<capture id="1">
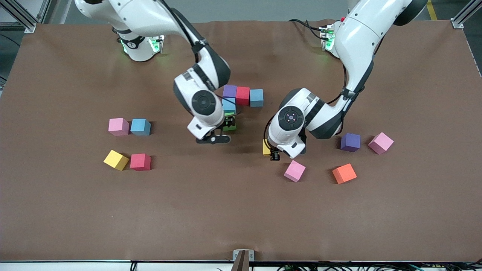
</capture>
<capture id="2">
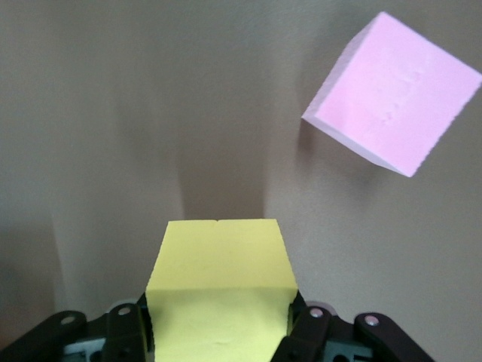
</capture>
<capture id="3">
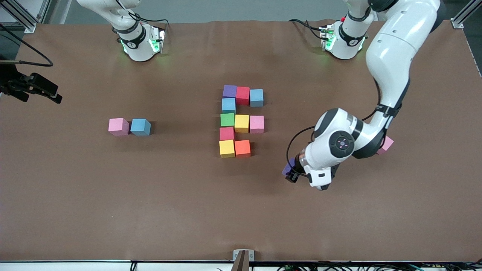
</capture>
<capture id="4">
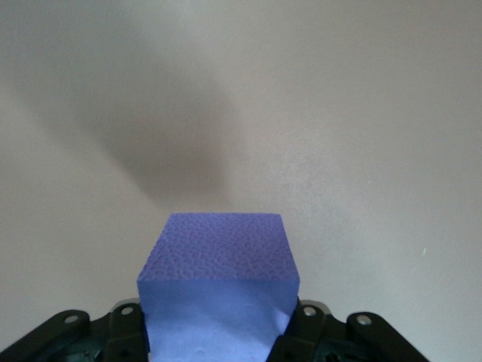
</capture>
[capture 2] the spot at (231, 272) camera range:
120 millimetres.
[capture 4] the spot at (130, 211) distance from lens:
249 millimetres.
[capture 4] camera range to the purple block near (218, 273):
114 millimetres.
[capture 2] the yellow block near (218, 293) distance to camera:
111 millimetres.
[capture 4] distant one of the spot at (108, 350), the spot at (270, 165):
The spot at (270, 165).
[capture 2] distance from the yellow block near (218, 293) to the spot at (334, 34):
186 millimetres.
